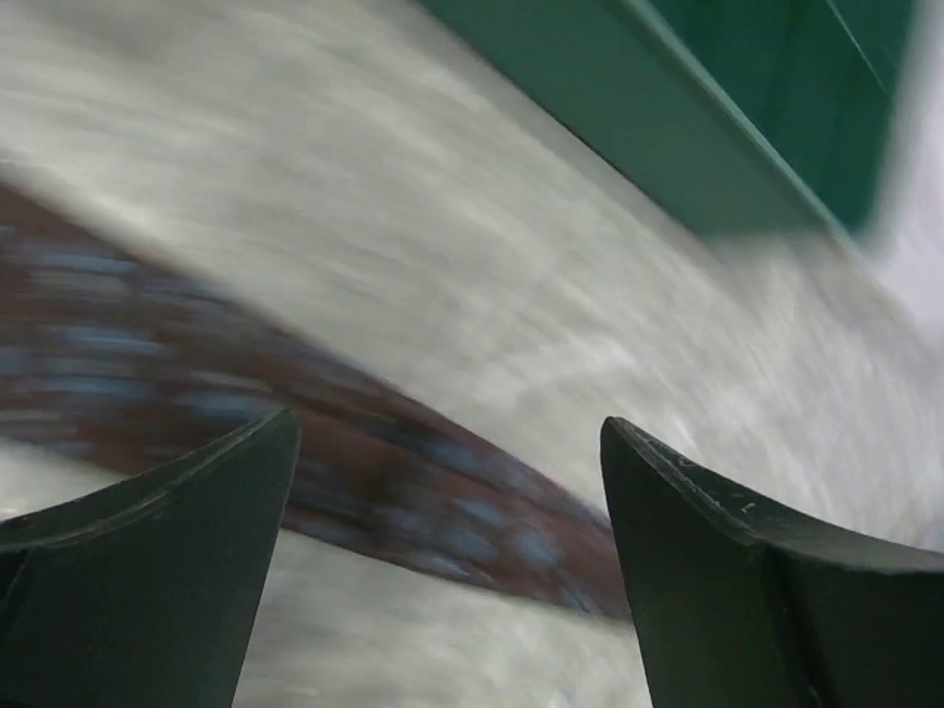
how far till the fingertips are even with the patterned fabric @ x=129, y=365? That'd be 3.3 cm.
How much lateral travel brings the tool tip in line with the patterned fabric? Probably 10.5 cm to the left.
